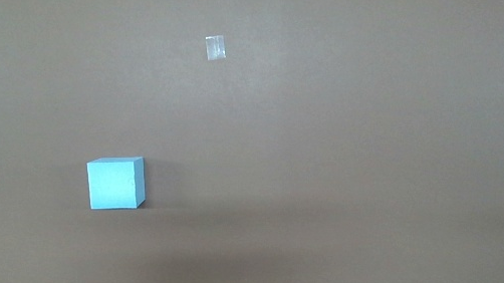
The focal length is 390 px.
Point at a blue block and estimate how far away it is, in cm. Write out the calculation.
Pixel: (116, 178)
Edges: (115, 157), (117, 207)
Span in the image = √((117 − 115)² + (207 − 157)²) = 50 px
True span ≈ 6.4 cm
Depth = focal length × true span / span in the image = 390 × 6.4 / 50 = 49.9 cm
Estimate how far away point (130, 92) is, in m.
0.531
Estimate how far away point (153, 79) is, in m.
0.527
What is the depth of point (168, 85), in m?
0.528
